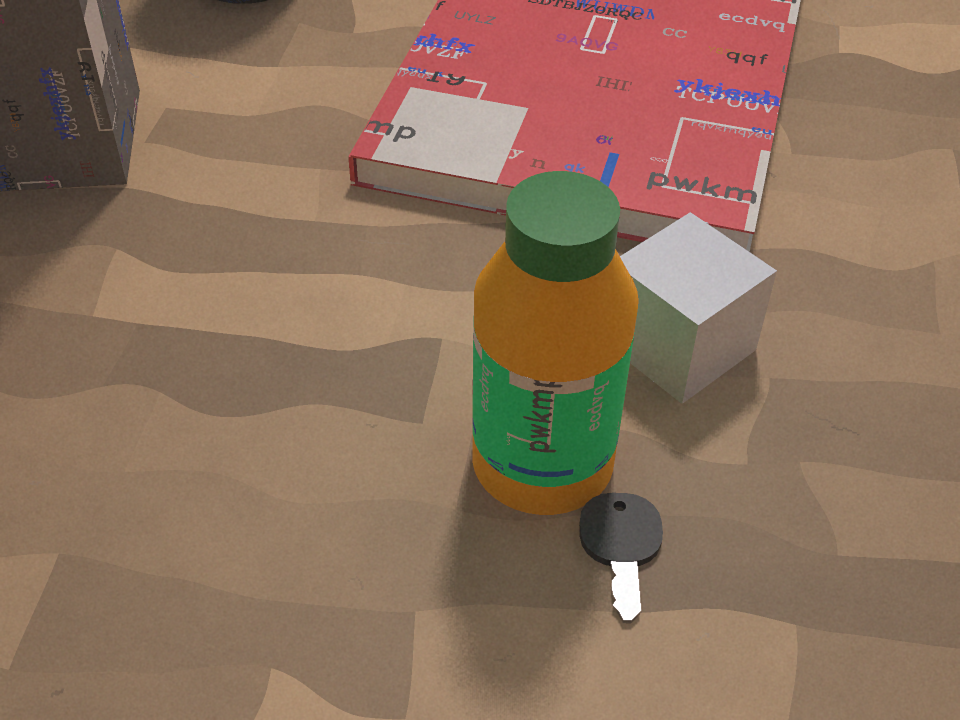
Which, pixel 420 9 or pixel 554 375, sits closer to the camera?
pixel 554 375

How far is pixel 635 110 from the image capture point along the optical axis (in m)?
0.503

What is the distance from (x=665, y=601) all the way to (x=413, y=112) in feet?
0.772

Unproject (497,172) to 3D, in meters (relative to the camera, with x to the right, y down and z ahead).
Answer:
(0.007, -0.073, 0.474)

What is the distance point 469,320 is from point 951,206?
203 millimetres

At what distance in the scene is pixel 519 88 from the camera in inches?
20.16

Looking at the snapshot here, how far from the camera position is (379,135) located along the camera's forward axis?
0.489 metres

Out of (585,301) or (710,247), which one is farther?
(710,247)

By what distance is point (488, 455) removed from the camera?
37.6 centimetres

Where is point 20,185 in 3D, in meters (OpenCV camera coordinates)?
(-0.183, -0.069, 0.485)

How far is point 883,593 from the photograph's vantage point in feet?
1.204

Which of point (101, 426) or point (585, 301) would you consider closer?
point (585, 301)

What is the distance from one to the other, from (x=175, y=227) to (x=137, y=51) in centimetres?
12.5

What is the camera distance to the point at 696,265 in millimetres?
406

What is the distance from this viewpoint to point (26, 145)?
472mm

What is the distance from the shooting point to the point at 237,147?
1.667ft

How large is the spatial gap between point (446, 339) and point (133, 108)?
185mm
